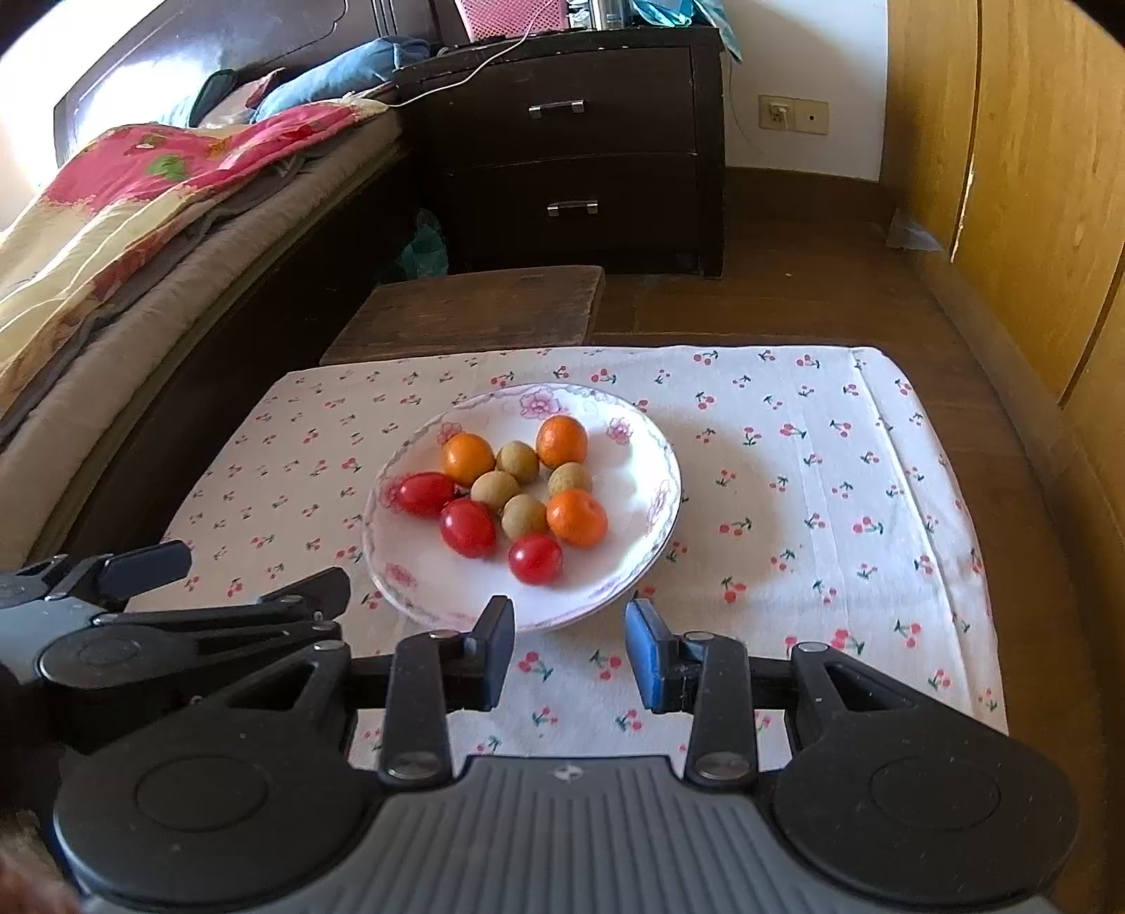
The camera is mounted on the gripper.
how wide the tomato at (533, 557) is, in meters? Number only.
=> 0.028
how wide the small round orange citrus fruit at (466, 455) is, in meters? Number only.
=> 0.032
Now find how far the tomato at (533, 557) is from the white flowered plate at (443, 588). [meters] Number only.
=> 0.056
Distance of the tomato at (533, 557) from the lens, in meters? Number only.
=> 0.267
